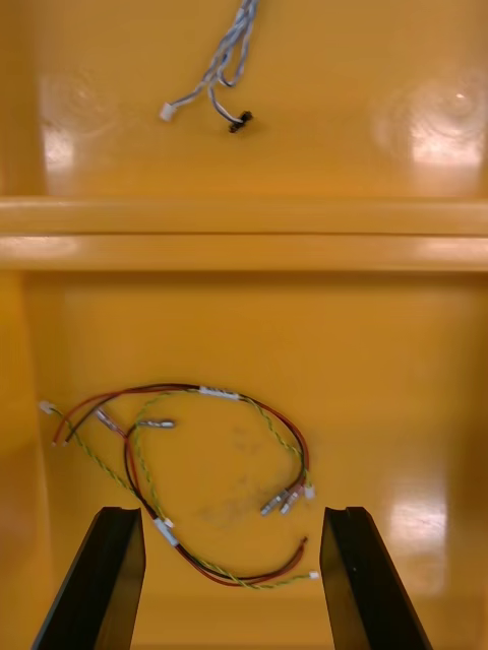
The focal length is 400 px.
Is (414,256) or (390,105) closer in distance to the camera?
(414,256)

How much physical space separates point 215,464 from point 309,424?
2.58 inches

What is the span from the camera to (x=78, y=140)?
8.66 inches

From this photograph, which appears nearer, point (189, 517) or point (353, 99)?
point (353, 99)

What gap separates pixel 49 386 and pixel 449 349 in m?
0.246

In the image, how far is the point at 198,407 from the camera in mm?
248

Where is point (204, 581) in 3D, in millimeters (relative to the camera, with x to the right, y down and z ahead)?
(-21, 176, 272)

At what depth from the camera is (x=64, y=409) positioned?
249 millimetres

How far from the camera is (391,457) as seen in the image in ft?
0.837

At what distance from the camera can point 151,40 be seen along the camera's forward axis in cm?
21.0

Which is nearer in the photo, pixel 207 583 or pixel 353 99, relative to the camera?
pixel 353 99

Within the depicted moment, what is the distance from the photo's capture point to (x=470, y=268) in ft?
0.560

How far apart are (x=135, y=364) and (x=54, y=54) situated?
0.175m

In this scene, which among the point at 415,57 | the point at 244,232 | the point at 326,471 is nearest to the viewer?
the point at 244,232

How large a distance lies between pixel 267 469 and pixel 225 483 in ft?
0.096

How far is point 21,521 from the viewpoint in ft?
0.801

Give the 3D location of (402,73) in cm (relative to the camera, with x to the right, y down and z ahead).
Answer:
(9.0, -13.5, 21.3)

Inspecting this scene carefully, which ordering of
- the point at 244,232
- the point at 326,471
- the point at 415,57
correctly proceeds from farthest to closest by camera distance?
the point at 326,471 > the point at 415,57 > the point at 244,232

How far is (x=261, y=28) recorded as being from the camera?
20.9 cm

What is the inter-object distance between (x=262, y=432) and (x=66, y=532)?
0.490ft

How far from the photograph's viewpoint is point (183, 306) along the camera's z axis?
23.7cm

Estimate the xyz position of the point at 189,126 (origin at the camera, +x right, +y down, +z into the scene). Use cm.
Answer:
(-2.5, -10.8, 21.8)

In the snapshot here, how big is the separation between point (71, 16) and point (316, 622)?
0.404 meters
